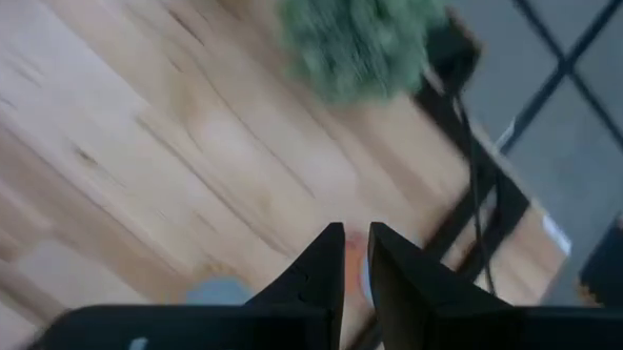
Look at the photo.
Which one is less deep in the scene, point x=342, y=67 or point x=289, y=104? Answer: point x=342, y=67
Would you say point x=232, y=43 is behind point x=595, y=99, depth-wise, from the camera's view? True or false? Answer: false
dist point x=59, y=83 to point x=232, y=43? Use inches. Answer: 6.3 inches
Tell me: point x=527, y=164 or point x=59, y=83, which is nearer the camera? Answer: point x=59, y=83
